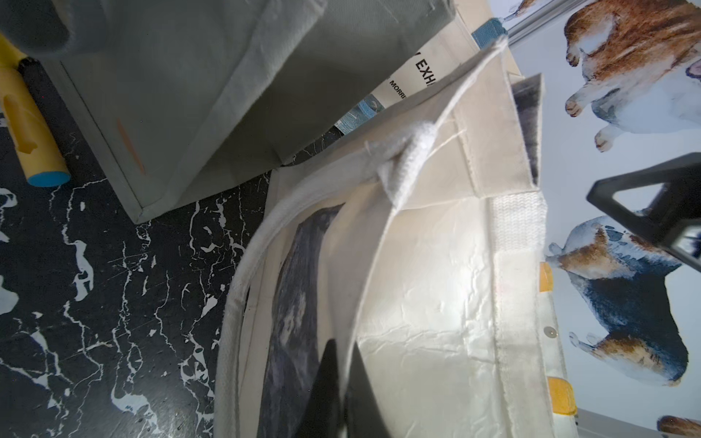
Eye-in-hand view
- From the camera's point of view, is the surface at column 112, row 298 or the surface at column 606, row 27 farther away?
Options: the surface at column 606, row 27 | the surface at column 112, row 298
- the surface at column 606, row 27
- From the camera's point of view, is the surface at column 332, row 417 or the surface at column 136, row 226 farther away?
Options: the surface at column 136, row 226 | the surface at column 332, row 417
- the surface at column 136, row 226
- From the camera's point of view, is the surface at column 610, row 346 or the surface at column 439, row 226 farther away?
Options: the surface at column 610, row 346 | the surface at column 439, row 226
- the surface at column 610, row 346
- What's the range from the camera to the surface at column 462, row 356?
Options: 0.12 m | 0.22 m
- 0.22 m
- Say how far the surface at column 606, row 27 is from the surface at column 610, row 346.
Options: 0.10 m | 0.68 m | 0.36 m | 0.19 m
- 0.68 m
- Determine the distance from the surface at column 462, row 356 to the surface at column 136, row 226.
Options: 0.35 m | 0.21 m
- 0.35 m
